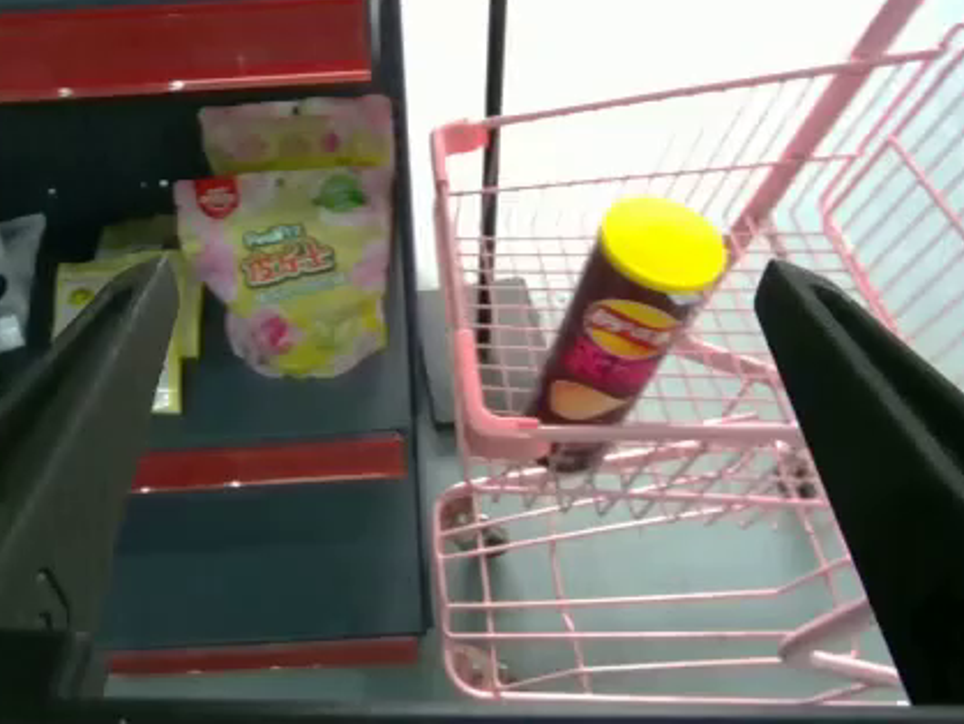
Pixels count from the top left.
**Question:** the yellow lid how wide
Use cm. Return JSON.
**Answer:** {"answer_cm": 6.5}

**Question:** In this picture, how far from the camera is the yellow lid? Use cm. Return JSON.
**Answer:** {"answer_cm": 39.9}

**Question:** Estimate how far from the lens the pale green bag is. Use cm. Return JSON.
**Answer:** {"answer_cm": 62.6}

